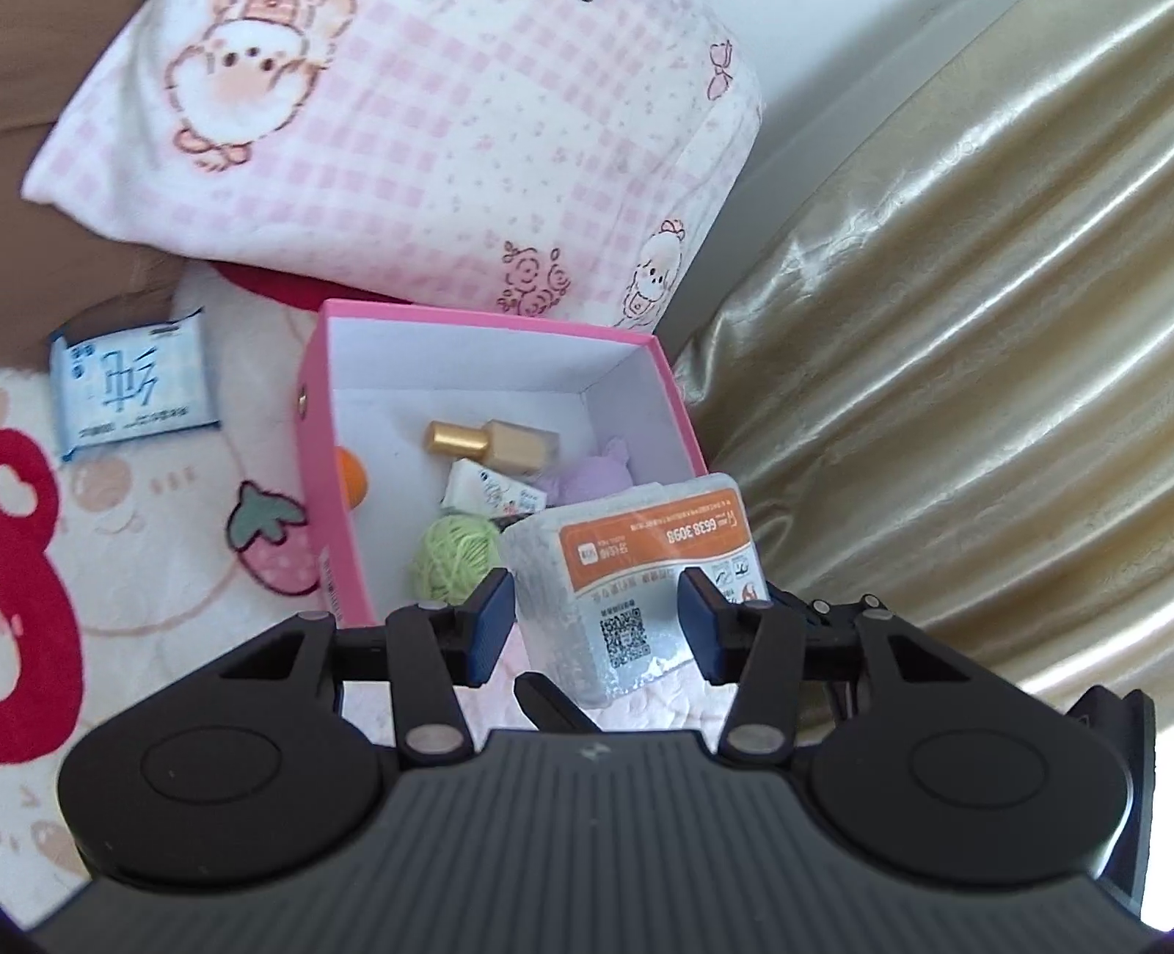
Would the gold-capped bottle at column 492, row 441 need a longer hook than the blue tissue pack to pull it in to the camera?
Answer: yes
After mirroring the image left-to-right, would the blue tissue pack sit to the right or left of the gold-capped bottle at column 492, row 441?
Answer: right
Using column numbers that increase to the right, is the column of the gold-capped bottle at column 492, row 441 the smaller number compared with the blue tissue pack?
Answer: no
